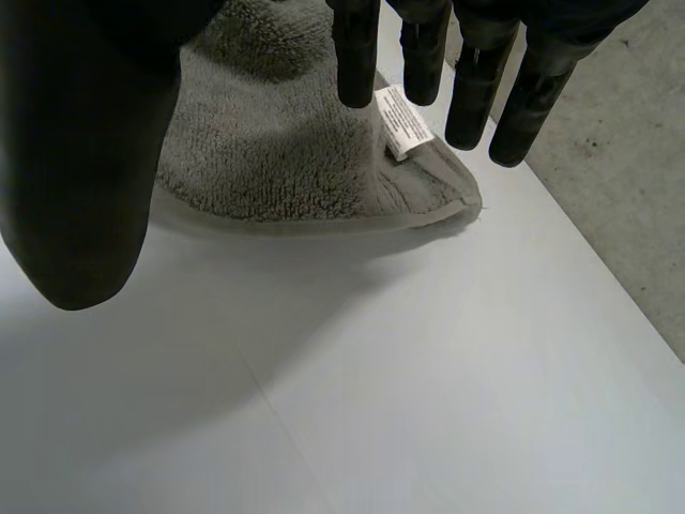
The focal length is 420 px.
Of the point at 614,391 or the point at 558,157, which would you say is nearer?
the point at 614,391

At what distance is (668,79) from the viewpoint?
477 mm

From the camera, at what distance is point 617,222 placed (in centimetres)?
53.8

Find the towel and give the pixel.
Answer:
[278, 149]

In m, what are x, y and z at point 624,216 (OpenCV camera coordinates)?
(0.364, -0.047, 0.532)

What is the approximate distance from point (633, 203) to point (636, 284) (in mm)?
105

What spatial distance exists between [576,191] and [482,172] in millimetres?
191

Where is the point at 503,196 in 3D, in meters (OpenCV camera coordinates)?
(0.178, -0.062, 0.455)

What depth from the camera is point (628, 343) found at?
1.488ft

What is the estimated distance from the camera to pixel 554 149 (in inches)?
22.17

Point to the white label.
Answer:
(401,121)

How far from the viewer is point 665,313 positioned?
0.529m

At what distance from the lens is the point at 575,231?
1.795 ft

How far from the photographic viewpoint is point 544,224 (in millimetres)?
490

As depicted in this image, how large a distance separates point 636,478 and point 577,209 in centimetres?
34.9

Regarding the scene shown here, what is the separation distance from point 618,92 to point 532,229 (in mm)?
220

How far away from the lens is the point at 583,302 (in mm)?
432
